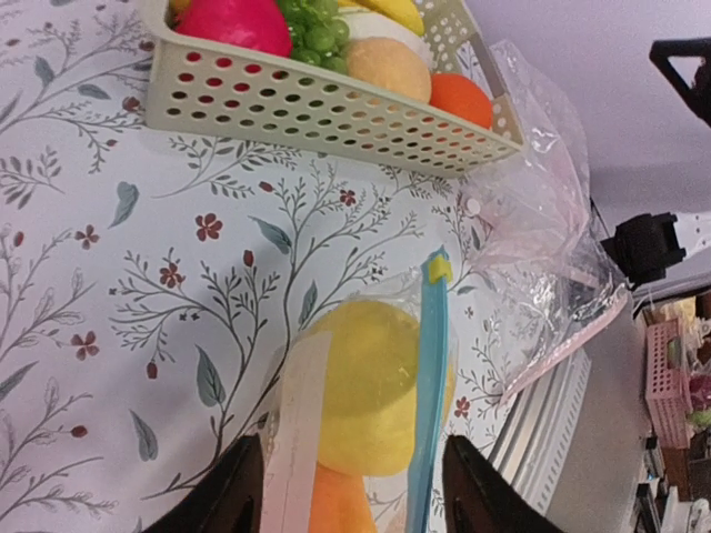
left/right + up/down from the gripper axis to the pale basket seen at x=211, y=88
left by 7.2 centimetres, then up by 9.3 centimetres

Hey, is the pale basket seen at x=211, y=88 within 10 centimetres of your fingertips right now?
no

